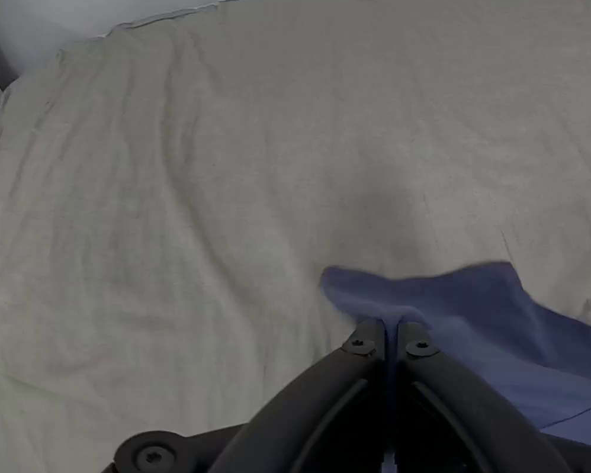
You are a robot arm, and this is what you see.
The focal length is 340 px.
Depth check: which is nearer the camera, pixel 128,31 or pixel 267,131? Reply in plain English. Answer: The closer one is pixel 267,131.
Depth check: which is nearer the camera, pixel 498,234 or pixel 524,119? Reply in plain English. Answer: The closer one is pixel 498,234.
Depth check: which is nearer the camera, pixel 118,248 or pixel 311,46? Reply in plain English. Answer: The closer one is pixel 118,248.
camera to pixel 554,105 distance pls
Reply in plain English. Answer: About 30.7 centimeters from the camera.
